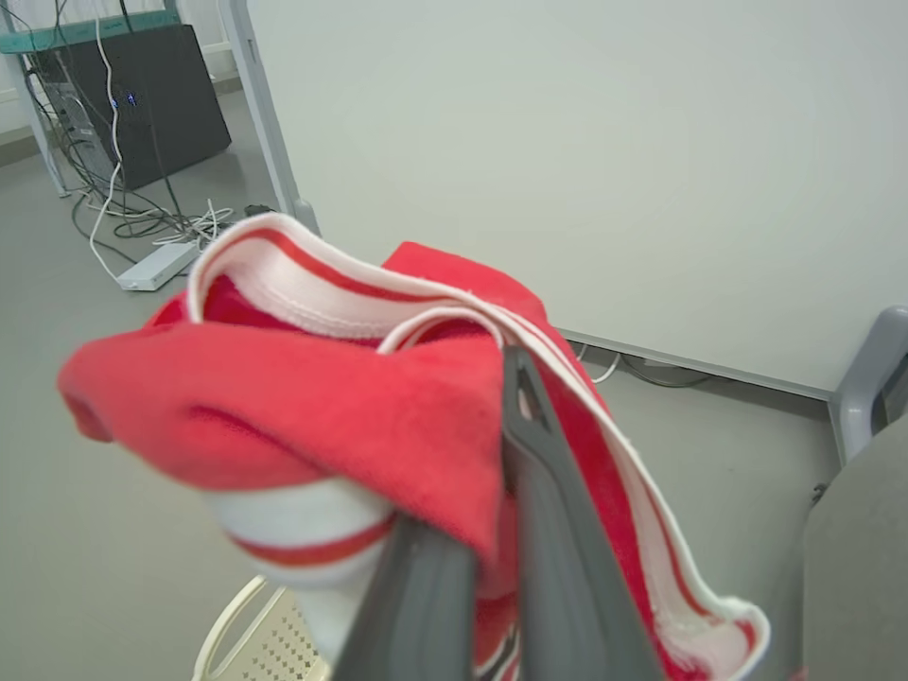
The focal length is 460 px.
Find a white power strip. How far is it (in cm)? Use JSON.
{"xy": [167, 261], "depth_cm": 114.1}
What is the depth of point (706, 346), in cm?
70.7
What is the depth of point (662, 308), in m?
0.696
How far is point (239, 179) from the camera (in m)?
1.624
